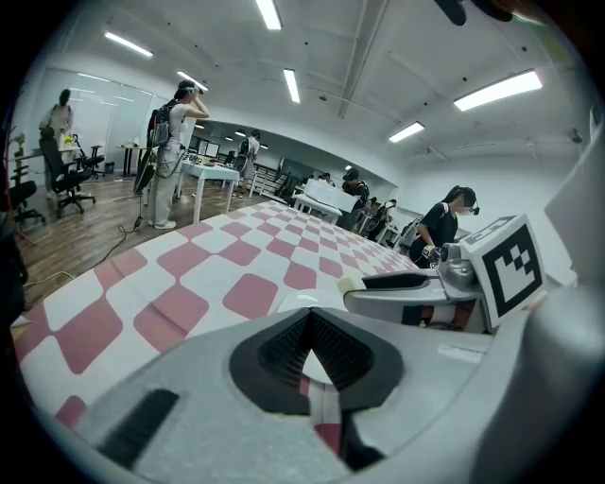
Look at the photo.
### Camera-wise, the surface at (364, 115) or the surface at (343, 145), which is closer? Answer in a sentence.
It looks like the surface at (364, 115) is nearer.

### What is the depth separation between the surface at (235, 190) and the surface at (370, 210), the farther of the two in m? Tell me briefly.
About 1.41m further away.

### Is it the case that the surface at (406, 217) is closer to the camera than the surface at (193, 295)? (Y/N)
N

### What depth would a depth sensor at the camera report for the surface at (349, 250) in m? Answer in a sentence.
I'd estimate 0.54m.

